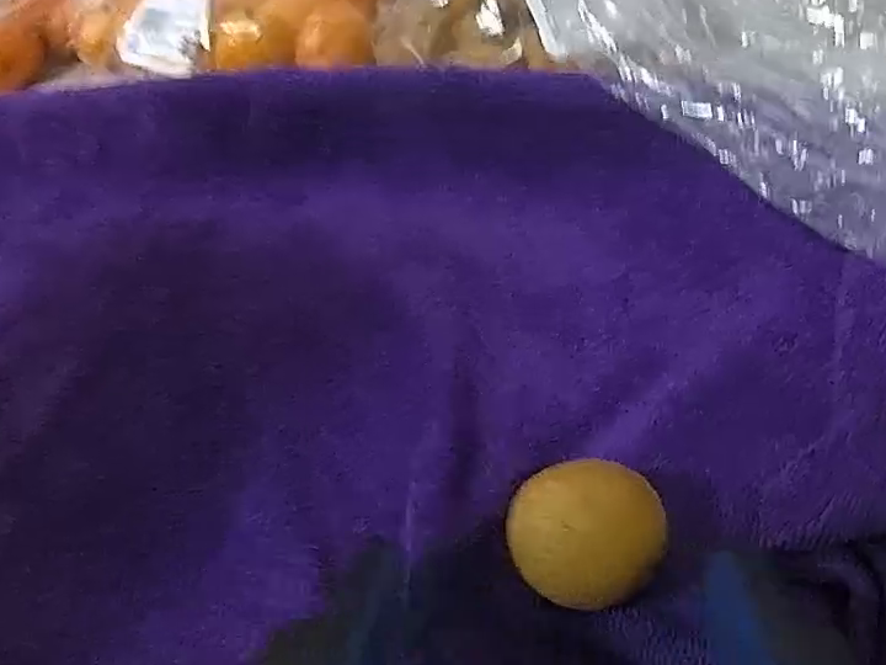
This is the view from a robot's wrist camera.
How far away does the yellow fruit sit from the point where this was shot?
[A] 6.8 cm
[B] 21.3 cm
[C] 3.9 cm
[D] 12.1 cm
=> D
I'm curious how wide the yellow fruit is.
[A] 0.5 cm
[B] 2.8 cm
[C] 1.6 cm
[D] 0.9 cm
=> B
